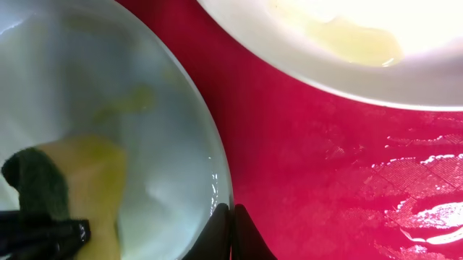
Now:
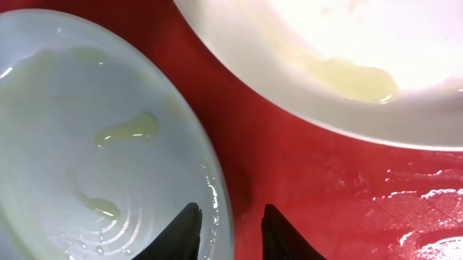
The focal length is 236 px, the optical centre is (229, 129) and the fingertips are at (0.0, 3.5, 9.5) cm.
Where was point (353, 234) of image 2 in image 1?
[351, 201]
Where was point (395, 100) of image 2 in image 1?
[397, 63]
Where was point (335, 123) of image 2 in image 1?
[336, 86]
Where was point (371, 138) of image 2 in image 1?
[372, 99]
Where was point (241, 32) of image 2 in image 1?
out of view
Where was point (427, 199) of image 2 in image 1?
[426, 165]
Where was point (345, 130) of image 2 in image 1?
[347, 92]
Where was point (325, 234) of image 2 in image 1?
[324, 201]
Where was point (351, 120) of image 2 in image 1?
[352, 84]
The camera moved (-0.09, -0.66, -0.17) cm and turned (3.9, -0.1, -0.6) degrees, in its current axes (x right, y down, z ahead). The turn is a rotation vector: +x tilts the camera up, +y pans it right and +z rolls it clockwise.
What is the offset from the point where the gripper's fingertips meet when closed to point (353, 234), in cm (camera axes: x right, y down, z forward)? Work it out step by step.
In image 1: (351, 201)
Lens distortion: small
Corrected for the turn = (351, 201) rotated by (-3.9, 0.1, 0.6) degrees = (354, 220)
Parallax in y = 220 - 234 = -14 px
Pixels from centre = 220 - 129 = 91 px
Depth = (focal length * move down - pixels from centre * move ahead) / parallax = (236 * (-0.66) - 91 * (-0.17)) / (-14) = (-155.76 - (-15.47)) / (-14) = -140.29 / (-14) = 10.0 cm
Right of the camera = (x - centre x) * depth / focal length = (353 - 229) * 10.0 / 236 = 5.3 cm
Down from the camera = (y - centre y) * depth / focal length = (234 - 129) * 10.0 / 236 = 4.4 cm
From the fingertips = (right, down, depth) - fingertips = (5.3, 4.4, 10.0) - (0.0, 3.5, 9.5) = (5.3, 0.9, 0.5) cm
Between the fingers? no
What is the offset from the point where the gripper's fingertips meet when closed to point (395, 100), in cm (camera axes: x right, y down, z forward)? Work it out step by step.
In image 1: (397, 63)
Lens distortion: small
Corrected for the turn = (397, 63) rotated by (-3.9, 0.1, 0.6) degrees = (395, 82)
Parallax in y = 82 - 100 = -18 px
Pixels from centre = 82 - 129 = -47 px
Depth = (focal length * move down - pixels from centre * move ahead) / parallax = (236 * (-0.66) - (-47) * (-0.17)) / (-18) = (-155.76 - 7.99) / (-18) = -163.75 / (-18) = 9.1 cm
Right of the camera = (x - centre x) * depth / focal length = (395 - 229) * 9.1 / 236 = 6.4 cm
Down from the camera = (y - centre y) * depth / focal length = (100 - 129) * 9.1 / 236 = -1.1 cm
From the fingertips = (right, down, depth) - fingertips = (6.4, -1.1, 9.1) - (0.0, 3.5, 9.5) = (6.4, -4.6, -0.4) cm
Between the fingers? no
